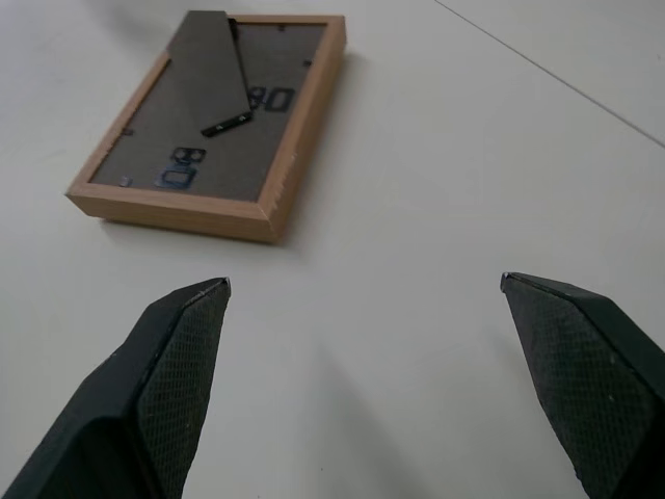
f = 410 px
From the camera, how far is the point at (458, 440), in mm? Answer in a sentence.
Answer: Seen from the camera, the point at (458, 440) lies at a depth of 139 mm.
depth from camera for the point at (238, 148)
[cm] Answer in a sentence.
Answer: The distance from the camera to the point at (238, 148) is 20.8 cm.
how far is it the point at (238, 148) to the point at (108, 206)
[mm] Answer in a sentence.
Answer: The point at (108, 206) lies at a distance from the point at (238, 148) of about 72 mm.
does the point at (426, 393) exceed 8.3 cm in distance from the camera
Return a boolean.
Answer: True
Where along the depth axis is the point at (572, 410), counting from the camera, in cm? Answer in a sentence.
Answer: The estimated depth of the point at (572, 410) from the camera is 7.3 cm.
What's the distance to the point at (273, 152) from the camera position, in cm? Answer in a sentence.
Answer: Relative to the camera, the point at (273, 152) sits at a depth of 20.2 cm.
